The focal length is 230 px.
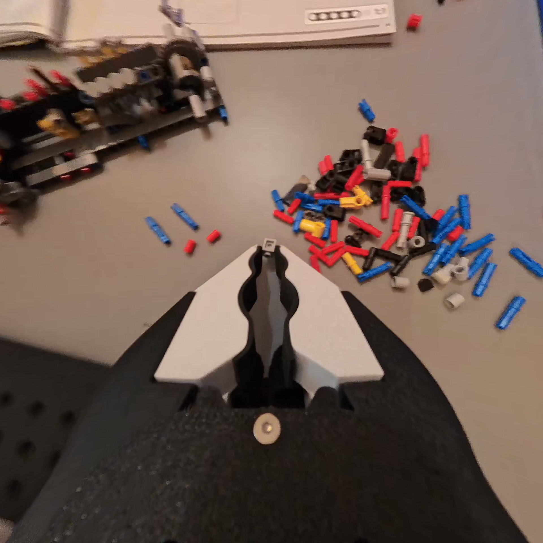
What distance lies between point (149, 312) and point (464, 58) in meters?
0.30

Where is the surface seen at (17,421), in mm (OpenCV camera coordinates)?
(-155, 92, 139)

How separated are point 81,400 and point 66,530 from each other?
5.39 inches

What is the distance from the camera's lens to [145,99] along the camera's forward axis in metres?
0.17

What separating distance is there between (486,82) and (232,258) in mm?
226

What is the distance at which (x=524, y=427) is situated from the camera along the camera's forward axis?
14.2 centimetres

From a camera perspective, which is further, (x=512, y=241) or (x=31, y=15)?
(x=31, y=15)

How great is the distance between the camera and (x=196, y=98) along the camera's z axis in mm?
161

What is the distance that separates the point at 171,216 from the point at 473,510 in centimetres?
19.0

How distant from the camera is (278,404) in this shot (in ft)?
0.50

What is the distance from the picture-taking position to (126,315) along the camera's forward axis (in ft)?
0.54

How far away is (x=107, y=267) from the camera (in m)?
0.17

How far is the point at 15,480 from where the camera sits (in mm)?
136

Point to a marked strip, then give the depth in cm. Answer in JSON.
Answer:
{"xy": [333, 14], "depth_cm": 17.6}

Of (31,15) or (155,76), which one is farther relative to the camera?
(31,15)

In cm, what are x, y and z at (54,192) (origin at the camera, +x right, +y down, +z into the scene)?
(-16.8, -6.1, 17.6)

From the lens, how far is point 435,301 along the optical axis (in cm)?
15.3

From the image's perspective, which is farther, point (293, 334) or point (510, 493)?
point (510, 493)
